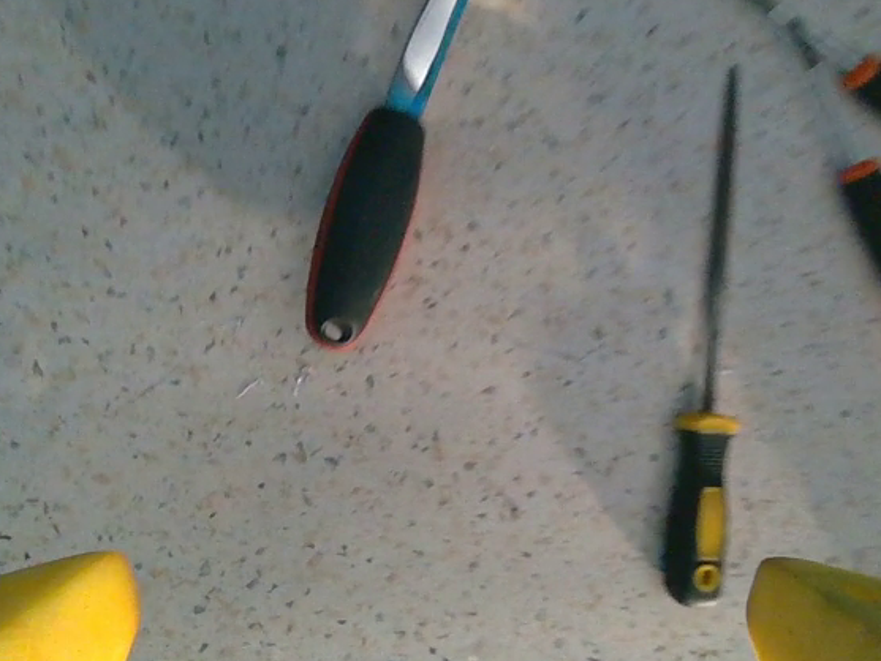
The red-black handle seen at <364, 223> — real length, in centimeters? 6.6 centimeters
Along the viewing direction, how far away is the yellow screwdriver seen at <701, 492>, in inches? 7.5 inches
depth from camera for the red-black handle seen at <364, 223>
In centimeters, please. 16.2 centimeters
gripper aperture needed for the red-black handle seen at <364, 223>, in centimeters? 2.2 centimeters
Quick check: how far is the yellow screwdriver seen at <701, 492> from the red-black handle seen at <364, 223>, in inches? 5.1 inches
